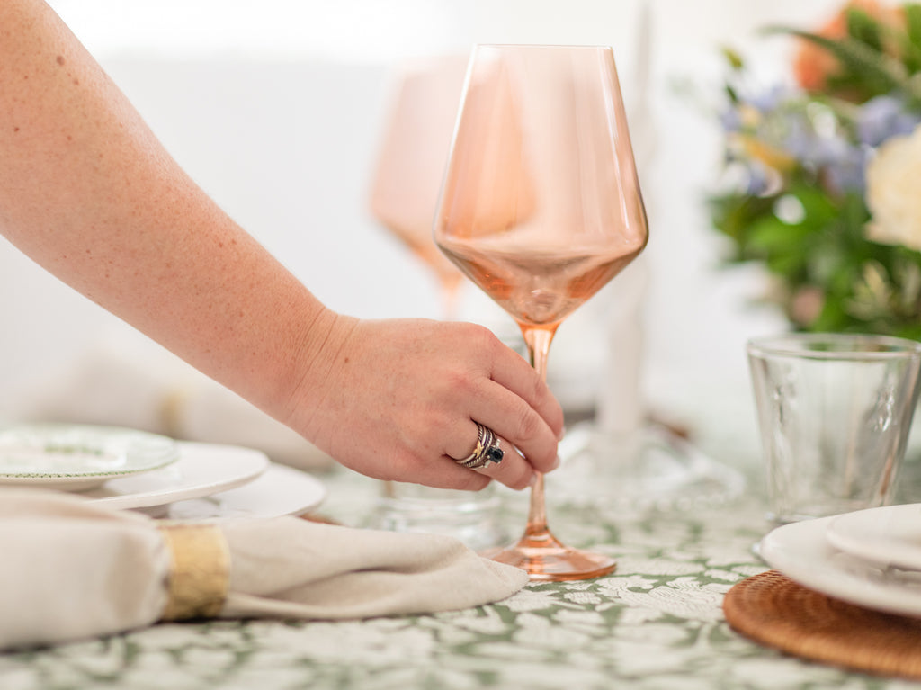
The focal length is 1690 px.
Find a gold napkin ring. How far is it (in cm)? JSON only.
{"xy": [195, 570], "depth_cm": 67.2}
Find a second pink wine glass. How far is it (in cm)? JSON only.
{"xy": [541, 215], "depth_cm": 77.9}
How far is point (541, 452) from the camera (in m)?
0.809
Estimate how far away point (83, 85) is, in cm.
75.4
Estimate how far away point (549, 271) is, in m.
0.789
